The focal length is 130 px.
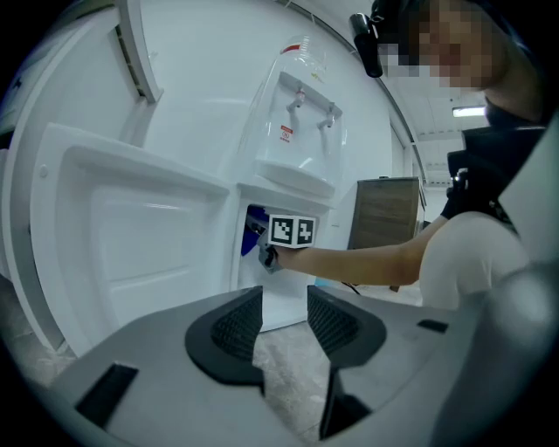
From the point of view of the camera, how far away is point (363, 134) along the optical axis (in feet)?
3.179

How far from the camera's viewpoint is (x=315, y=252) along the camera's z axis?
0.844 ft

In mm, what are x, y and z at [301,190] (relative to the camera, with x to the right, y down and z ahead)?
(50, -75, 305)

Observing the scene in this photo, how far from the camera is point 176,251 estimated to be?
0.191 meters

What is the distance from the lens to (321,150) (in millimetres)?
358

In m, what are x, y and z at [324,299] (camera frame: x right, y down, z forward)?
(0.032, 0.057, 0.086)

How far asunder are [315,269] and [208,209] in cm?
24.1

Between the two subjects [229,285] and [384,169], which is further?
[384,169]

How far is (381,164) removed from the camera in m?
1.146

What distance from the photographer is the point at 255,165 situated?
0.821 feet

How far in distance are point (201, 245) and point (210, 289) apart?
0.107 meters

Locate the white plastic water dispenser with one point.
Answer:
[297,121]

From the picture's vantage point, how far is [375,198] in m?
0.833

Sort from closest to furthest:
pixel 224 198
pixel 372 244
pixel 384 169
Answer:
pixel 224 198
pixel 372 244
pixel 384 169

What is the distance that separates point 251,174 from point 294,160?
13.5 centimetres

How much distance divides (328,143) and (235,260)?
43.2 centimetres

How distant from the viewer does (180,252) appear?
0.646 ft
